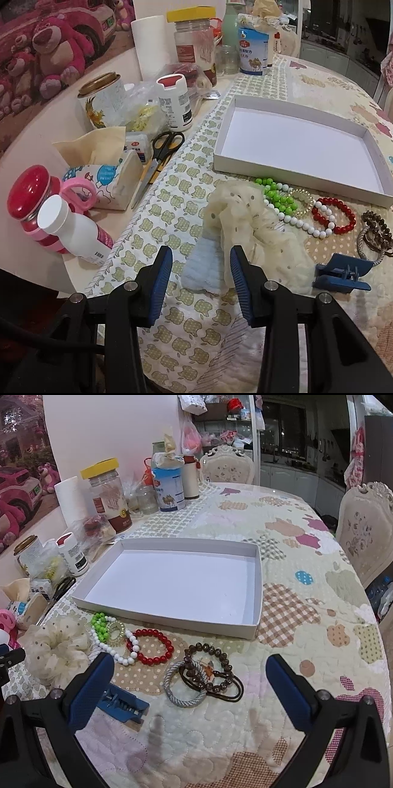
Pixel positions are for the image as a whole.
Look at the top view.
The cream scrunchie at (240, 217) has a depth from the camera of 6 inches.
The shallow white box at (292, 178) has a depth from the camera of 9 inches.
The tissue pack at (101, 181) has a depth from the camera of 10 inches.
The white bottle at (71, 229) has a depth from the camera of 6 inches.
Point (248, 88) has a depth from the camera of 18 inches.
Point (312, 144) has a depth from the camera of 12 inches.
